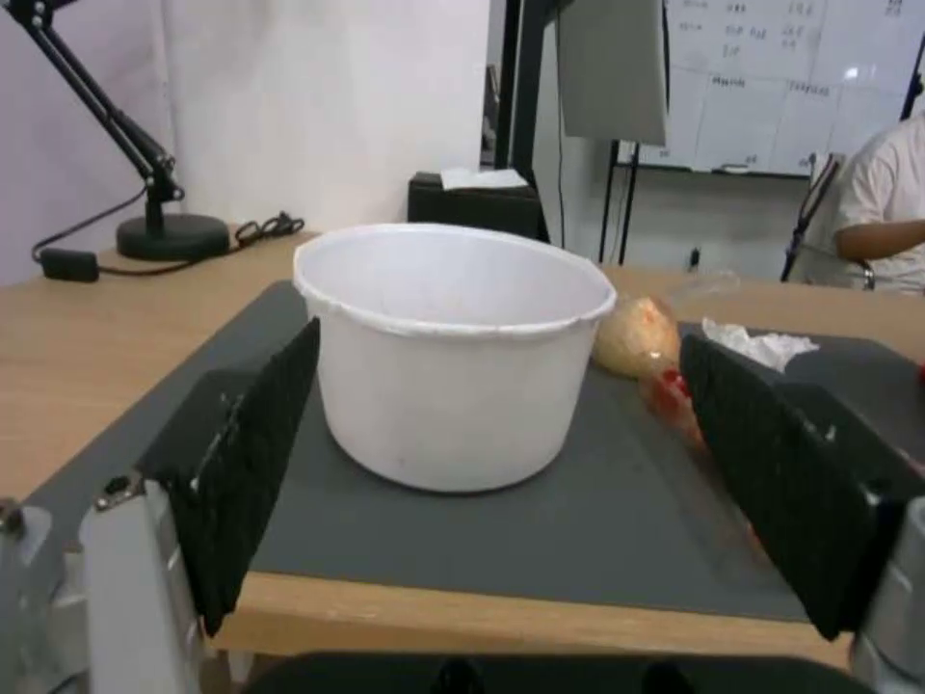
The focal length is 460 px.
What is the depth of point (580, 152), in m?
2.661
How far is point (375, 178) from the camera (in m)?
0.793
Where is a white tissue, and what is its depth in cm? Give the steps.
Pixel: (454, 179)
Edges: (441, 179), (520, 177)
Apparent size = √((520 − 441)² + (179 − 177)²) = 79 px
Actual size ≈ 12.2 cm
Distance = focal length × actual size / apparent size = 460 × 12.2 / 79 = 71.0 cm
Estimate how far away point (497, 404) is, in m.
0.252
